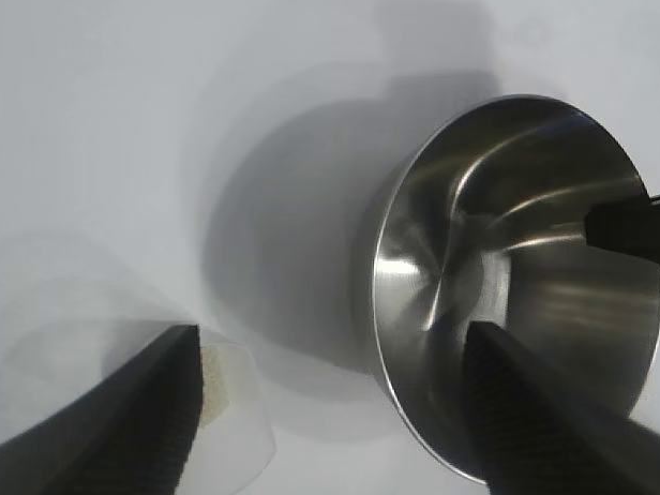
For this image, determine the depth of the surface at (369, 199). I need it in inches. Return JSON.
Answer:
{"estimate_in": 14.5}
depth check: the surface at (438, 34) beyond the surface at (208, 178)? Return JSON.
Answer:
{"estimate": true}
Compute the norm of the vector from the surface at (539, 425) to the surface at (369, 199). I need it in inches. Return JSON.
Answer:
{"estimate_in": 11.3}
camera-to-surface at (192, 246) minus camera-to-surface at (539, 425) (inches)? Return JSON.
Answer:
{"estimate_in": 9.4}
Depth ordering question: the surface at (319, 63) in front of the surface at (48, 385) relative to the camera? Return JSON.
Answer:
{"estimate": false}
